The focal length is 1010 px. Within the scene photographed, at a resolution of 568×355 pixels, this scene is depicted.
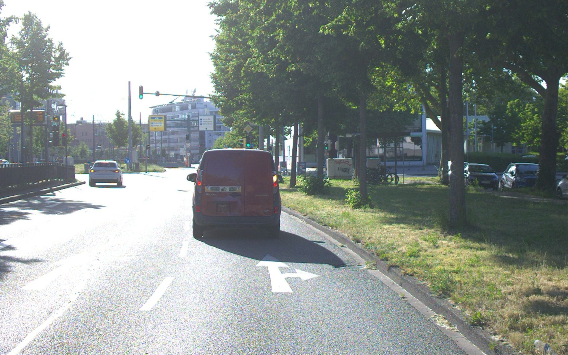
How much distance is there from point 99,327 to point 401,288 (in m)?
4.87

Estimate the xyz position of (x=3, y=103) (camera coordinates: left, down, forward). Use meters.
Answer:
(10.34, -2.58, 37.59)

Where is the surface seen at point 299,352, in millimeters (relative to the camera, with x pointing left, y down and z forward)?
(-147, 1490, 8503)

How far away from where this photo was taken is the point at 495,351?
8.18 m

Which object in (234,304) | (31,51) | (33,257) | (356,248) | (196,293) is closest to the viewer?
(234,304)

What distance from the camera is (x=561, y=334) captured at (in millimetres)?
8547

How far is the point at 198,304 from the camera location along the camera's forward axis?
11326 mm

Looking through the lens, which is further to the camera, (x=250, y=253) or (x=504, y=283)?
(x=250, y=253)

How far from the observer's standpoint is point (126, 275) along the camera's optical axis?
553 inches

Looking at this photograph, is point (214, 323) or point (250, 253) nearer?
point (214, 323)

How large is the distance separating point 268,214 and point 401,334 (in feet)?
32.2

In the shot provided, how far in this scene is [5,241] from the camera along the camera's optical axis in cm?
1901

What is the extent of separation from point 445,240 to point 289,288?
18.4 ft

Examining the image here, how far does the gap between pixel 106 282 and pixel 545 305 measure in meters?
5.90

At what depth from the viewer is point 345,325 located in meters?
10.1

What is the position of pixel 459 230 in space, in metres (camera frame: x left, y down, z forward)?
(-3.35, 1.06, 19.16)

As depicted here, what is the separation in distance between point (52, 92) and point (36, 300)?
37.3 m

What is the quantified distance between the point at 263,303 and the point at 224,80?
45952 millimetres

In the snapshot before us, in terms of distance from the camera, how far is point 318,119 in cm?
4660

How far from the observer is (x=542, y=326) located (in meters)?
8.89

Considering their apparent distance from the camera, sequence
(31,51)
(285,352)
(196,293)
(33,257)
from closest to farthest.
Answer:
(285,352)
(196,293)
(33,257)
(31,51)

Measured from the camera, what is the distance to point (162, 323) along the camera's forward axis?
32.6ft

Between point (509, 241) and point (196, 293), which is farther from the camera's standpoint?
point (509, 241)
